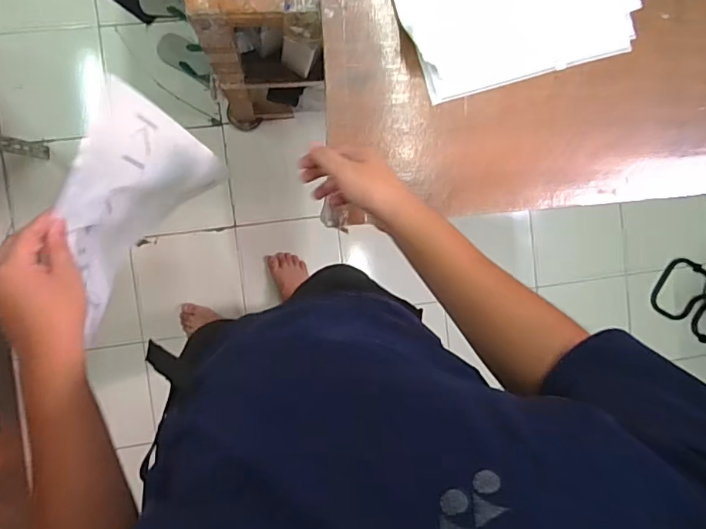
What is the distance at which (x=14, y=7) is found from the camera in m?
1.31

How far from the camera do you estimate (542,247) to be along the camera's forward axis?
169.6cm

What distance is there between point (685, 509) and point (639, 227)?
5.453 feet

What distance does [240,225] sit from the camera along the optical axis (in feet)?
4.80

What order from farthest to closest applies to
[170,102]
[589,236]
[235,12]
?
1. [589,236]
2. [170,102]
3. [235,12]

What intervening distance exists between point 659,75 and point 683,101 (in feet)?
0.16

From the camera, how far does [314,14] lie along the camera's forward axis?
63.8 cm

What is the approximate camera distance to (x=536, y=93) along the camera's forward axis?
0.69m

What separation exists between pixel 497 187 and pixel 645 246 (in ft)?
4.12

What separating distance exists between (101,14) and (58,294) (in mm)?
1236

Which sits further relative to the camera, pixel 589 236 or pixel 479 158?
pixel 589 236

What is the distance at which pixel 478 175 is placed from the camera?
688 mm

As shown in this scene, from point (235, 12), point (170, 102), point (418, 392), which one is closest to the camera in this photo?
point (418, 392)

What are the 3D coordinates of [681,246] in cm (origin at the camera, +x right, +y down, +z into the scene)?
(108.1, -6.8, 170.6)

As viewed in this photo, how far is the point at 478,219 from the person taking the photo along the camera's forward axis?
1598mm

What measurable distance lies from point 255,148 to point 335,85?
33.35 inches

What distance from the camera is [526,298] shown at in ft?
1.56

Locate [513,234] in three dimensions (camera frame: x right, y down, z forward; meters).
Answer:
(0.498, -0.101, 1.584)

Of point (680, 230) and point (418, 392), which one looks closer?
point (418, 392)

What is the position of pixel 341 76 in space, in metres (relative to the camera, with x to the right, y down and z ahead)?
(-0.015, -0.249, 0.639)

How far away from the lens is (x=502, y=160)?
2.281 ft

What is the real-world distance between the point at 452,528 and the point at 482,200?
517mm
